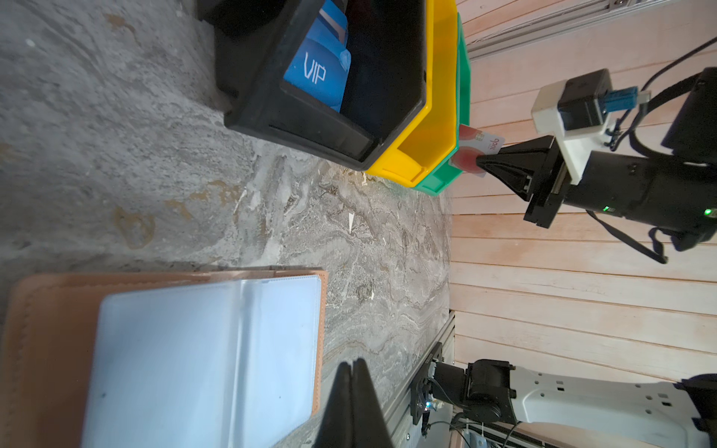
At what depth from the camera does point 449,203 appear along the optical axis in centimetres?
66.6

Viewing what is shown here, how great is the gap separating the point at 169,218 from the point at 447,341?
0.719 metres

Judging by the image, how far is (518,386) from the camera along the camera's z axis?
0.409 meters

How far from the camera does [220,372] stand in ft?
0.447

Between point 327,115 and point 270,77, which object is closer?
point 270,77

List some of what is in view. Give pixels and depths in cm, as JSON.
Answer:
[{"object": "whitish credit card", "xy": [478, 145], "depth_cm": 31.8}]

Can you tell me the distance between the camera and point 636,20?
55.5cm

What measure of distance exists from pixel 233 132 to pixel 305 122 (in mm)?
42

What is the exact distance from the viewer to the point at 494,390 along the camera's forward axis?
16.30 inches

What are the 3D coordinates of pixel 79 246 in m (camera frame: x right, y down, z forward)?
(-0.099, 0.006, 0.091)

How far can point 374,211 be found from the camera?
29.1 cm

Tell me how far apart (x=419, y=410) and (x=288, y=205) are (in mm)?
431

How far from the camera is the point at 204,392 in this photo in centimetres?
12.9

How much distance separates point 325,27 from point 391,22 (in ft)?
0.180

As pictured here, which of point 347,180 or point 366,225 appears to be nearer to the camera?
point 347,180

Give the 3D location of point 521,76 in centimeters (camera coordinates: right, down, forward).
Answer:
(45.5, -38.2, 67.0)

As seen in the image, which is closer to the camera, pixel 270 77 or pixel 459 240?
pixel 270 77

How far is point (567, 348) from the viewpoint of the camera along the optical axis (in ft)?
2.093
